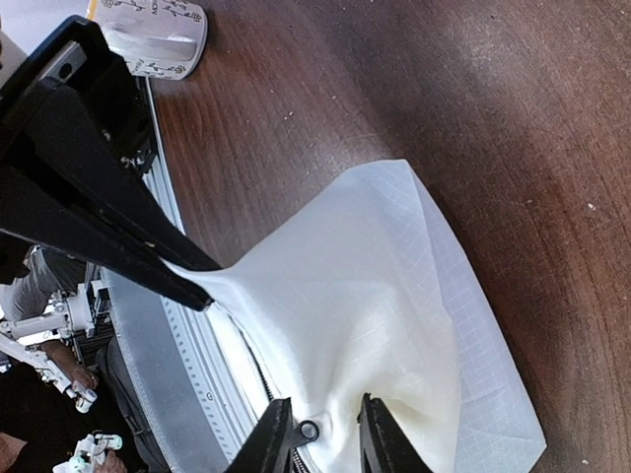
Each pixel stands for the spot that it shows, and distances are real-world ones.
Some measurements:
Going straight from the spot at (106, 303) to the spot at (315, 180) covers seven hundred forty-four millimetres.
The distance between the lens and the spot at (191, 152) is three hundred eighteen millimetres.
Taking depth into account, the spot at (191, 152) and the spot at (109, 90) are two hundred sixteen millimetres apart.
